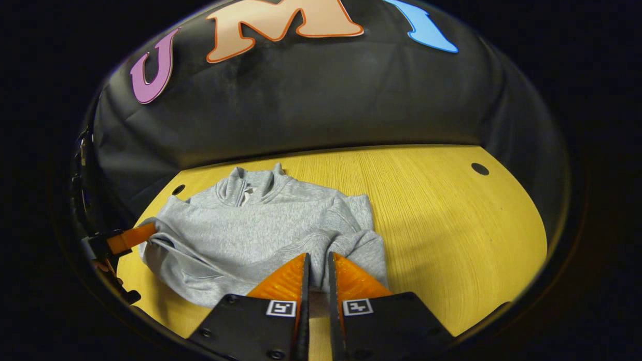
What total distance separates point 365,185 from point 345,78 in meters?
0.25

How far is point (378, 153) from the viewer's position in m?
0.36

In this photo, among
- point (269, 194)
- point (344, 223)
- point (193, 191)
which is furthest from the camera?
point (193, 191)

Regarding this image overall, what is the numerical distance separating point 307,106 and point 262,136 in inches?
5.28

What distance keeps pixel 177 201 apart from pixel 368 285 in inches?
15.17

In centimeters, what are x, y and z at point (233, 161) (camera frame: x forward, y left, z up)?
(43.5, 25.4, 6.5)

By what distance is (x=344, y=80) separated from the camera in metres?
0.28

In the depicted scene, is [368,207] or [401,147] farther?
[401,147]

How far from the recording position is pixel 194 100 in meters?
0.28

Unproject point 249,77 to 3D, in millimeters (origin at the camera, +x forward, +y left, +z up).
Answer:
(273, 156, 259)

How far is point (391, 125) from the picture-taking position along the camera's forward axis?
34.1 centimetres

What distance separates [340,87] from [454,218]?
342 mm

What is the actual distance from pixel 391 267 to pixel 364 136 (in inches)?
12.26

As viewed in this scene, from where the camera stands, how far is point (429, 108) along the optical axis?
11.77 inches

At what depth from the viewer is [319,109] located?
328 mm

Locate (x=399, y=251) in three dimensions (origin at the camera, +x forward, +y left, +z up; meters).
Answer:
(0.168, -0.096, -0.097)

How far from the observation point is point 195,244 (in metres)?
0.18

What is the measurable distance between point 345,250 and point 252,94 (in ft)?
1.23

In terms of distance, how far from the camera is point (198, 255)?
158 millimetres

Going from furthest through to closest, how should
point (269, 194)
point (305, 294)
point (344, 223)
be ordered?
point (269, 194) → point (344, 223) → point (305, 294)

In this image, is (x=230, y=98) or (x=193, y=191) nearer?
(x=230, y=98)

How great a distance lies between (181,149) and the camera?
376 mm

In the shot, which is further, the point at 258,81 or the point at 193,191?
the point at 193,191
